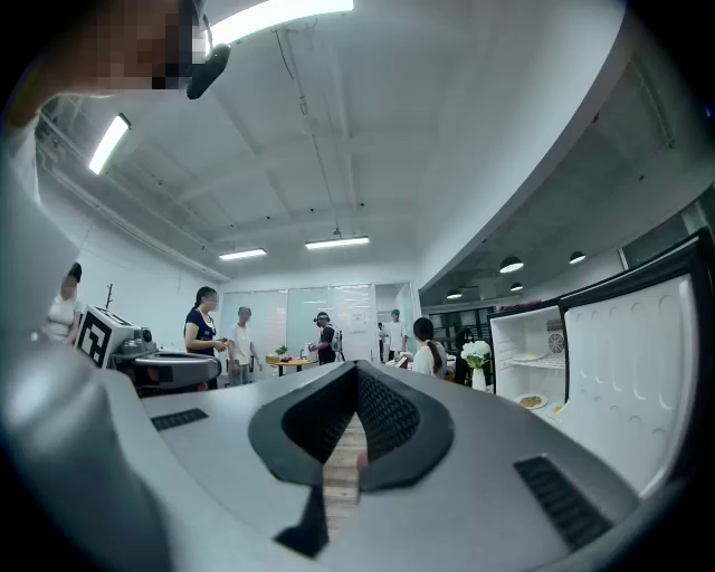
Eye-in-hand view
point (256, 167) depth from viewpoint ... 8 feet
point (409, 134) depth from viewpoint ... 6 feet
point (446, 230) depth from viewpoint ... 8 feet
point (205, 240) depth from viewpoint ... 12 feet
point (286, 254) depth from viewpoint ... 15 feet
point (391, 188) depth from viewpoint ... 10 feet
